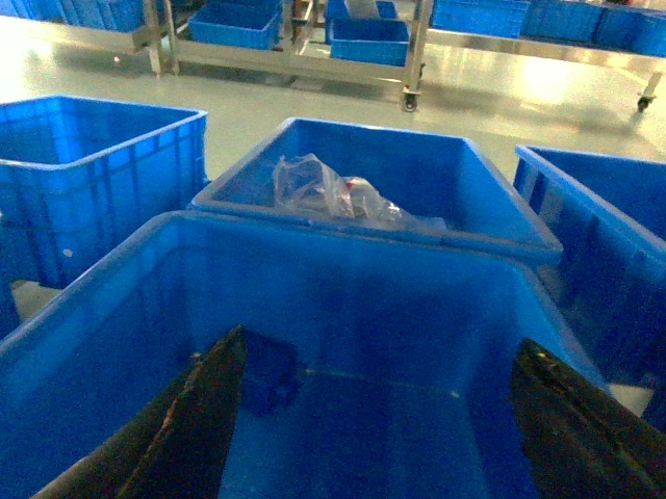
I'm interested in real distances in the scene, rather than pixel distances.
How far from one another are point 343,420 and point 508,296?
7.21 inches

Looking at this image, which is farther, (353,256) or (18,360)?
(353,256)

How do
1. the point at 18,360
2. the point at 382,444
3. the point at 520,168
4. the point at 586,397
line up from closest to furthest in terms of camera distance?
the point at 586,397, the point at 18,360, the point at 382,444, the point at 520,168

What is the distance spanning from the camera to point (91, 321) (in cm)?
26.7

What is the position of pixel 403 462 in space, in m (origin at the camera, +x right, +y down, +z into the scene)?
(0.052, 0.172, 0.356)

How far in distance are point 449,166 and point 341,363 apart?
50.4cm

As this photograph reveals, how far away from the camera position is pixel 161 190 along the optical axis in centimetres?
67.6

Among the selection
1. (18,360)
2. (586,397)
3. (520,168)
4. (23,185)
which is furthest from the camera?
(520,168)

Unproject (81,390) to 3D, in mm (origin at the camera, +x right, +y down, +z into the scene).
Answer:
(-165, 83, 265)

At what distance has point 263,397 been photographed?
0.37 meters

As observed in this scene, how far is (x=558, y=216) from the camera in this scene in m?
0.61

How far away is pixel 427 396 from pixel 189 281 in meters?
0.26

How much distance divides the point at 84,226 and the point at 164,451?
522mm

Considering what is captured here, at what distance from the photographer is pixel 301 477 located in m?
0.34

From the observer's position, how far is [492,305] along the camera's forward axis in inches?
14.28

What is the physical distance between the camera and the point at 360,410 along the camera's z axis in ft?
1.30

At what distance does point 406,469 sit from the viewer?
0.35 metres

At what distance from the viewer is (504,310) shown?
352 millimetres

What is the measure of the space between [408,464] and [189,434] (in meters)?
0.33

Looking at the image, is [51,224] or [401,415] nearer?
[401,415]

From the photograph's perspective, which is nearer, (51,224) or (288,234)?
(288,234)

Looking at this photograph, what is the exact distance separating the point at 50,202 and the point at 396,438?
448 millimetres

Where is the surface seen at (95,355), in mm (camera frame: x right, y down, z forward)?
(-163, 63, 276)
